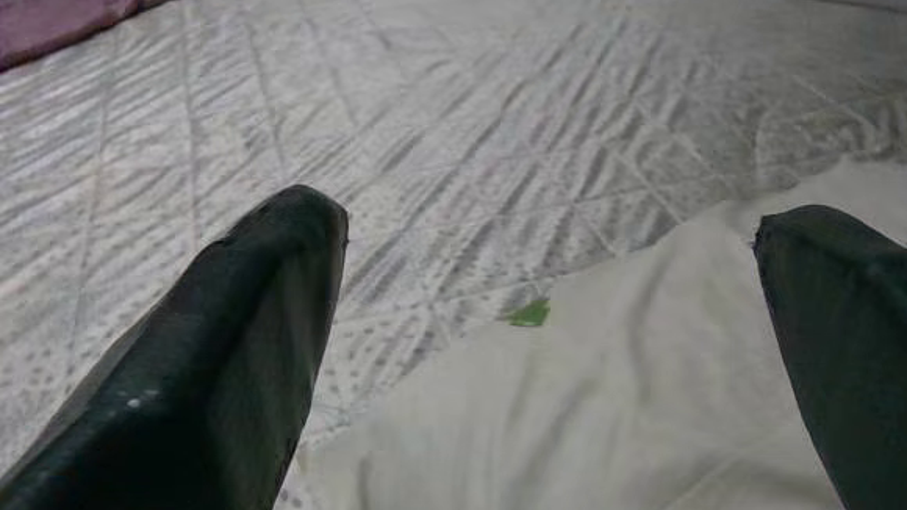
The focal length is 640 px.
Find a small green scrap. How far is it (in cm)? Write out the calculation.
Position in the image: (529, 312)
Edge pixels: (515, 325), (549, 305)
Size in the image = √((549 − 515)² + (325 − 305)²) = 39 px
Physical size ≈ 2.7 cm
Depth = focal length × physical size ÷ size in the image = 640 × 2.7 ÷ 39 = 44.3 cm
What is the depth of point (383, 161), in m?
0.749
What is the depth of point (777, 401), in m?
0.321
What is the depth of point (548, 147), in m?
0.788
